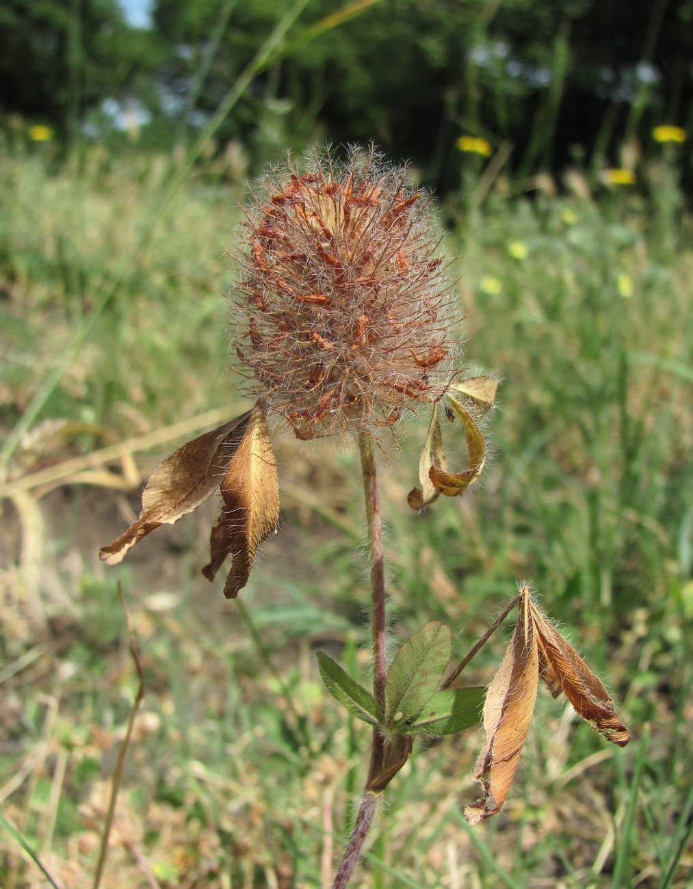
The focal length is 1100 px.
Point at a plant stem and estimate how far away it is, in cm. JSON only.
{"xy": [379, 660], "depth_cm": 11.3}
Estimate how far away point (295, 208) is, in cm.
11.3
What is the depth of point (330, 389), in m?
0.112
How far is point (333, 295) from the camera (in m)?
0.111
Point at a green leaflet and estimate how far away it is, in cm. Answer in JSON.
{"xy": [416, 672], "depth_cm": 11.1}
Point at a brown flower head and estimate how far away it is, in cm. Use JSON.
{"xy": [343, 295], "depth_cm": 11.1}
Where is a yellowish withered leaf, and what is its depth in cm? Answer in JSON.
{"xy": [507, 719], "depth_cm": 10.4}
